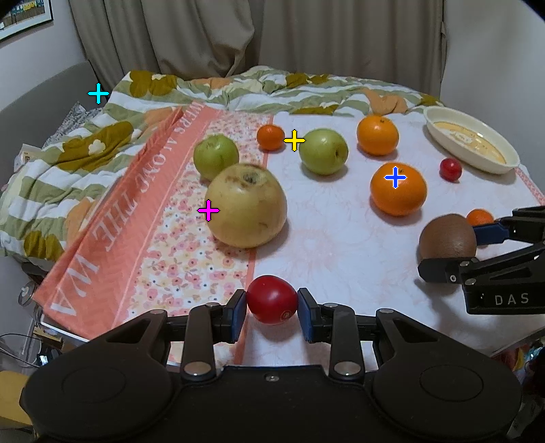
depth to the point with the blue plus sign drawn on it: 21.4 centimetres
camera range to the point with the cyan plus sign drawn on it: 113.7 centimetres
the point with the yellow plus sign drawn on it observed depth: 34.0 centimetres
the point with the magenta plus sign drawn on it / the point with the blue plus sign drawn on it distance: 17.1 centimetres
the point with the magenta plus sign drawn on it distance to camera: 19.9 centimetres
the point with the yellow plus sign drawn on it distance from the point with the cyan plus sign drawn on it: 159.1 centimetres
